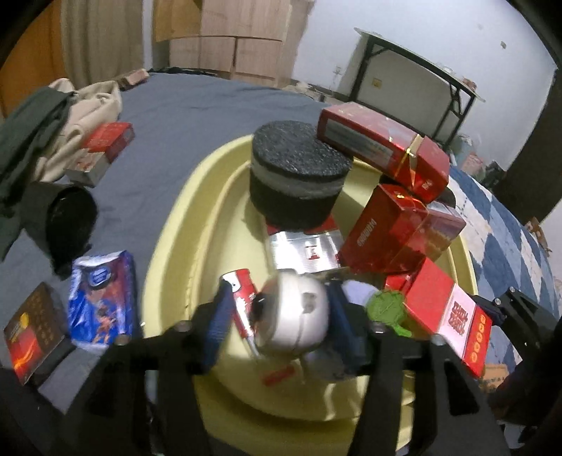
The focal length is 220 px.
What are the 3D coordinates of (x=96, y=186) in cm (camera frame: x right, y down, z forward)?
(-19.5, -4.7, 16.5)

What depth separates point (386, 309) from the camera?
10.4 cm

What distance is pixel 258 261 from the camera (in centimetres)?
14.9

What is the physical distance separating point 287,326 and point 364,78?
6.613ft

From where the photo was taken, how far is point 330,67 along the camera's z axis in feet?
4.631

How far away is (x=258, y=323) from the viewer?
4.35 inches

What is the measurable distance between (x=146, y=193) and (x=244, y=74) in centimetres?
162.3

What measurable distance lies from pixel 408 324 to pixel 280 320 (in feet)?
0.275

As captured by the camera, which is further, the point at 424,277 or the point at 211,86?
the point at 211,86

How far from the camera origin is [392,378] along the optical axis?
0.048 meters

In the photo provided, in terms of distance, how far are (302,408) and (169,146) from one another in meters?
0.258

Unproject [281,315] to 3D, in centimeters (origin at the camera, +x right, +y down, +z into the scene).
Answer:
(0.1, 3.7, 8.9)

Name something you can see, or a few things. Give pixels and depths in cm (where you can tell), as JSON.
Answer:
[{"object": "green toy", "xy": [385, 307], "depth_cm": 10.5}, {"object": "black cylinder", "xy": [70, 218]}, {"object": "dark box", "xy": [32, 330]}, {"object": "folding table", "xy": [419, 60]}, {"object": "blue packet", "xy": [102, 298], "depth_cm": 10.5}, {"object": "red-and-silver box", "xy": [104, 148], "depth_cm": 16.6}]

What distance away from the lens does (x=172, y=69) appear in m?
1.197

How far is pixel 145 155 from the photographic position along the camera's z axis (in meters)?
0.191

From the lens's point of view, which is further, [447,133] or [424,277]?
[447,133]

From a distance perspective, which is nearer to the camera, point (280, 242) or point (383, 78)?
point (280, 242)

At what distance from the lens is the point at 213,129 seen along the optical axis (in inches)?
8.85
